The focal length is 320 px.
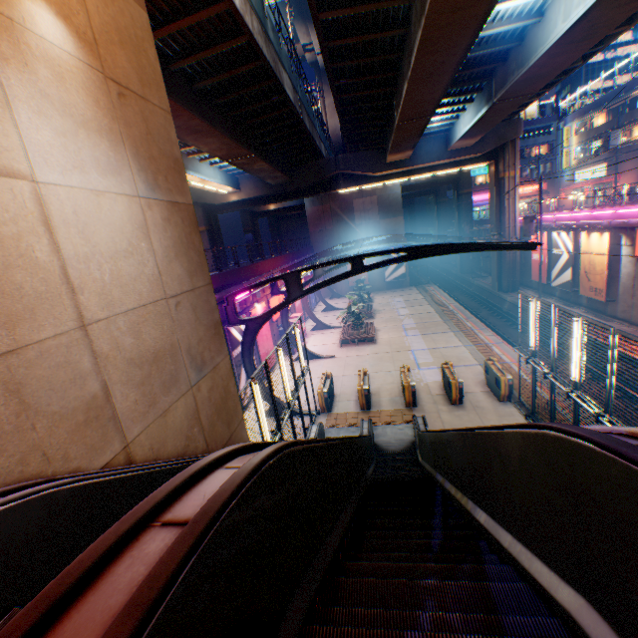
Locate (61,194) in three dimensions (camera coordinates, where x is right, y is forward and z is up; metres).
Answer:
(-2.74, 3.39, 1.32)

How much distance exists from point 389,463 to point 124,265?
414 inches

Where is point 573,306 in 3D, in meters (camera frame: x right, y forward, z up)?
(19.52, 24.45, 0.96)

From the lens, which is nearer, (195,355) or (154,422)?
(154,422)

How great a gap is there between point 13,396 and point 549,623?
13.7 ft

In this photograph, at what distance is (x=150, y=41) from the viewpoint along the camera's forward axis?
206 inches

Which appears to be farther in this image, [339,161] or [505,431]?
[339,161]

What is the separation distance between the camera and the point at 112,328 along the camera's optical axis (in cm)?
384

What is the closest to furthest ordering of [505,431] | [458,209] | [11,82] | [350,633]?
[350,633] < [505,431] < [11,82] < [458,209]

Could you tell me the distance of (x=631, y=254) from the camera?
1867 cm

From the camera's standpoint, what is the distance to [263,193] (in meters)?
32.2

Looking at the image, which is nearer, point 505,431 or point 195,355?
point 505,431

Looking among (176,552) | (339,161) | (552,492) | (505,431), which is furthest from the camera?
(339,161)

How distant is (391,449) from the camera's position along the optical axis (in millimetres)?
12000

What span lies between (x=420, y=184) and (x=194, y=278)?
1766 inches

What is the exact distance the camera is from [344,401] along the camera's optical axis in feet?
52.6

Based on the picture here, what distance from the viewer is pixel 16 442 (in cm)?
273

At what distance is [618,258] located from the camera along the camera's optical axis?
1967cm

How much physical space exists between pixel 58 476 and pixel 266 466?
8.15ft

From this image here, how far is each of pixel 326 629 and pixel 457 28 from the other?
1471cm

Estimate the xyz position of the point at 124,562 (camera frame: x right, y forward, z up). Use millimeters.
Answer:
(-676, 1106, -845)

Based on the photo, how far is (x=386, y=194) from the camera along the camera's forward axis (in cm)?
3997

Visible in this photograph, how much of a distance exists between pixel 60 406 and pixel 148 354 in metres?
1.32
